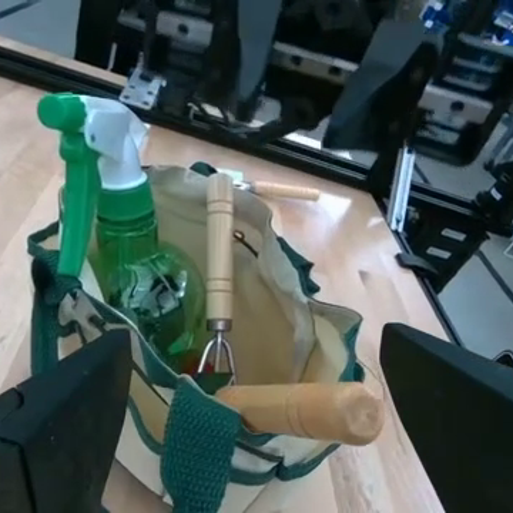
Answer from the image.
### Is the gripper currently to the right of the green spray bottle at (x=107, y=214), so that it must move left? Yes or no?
Yes.

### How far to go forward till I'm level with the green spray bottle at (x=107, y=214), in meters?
0.115 m.

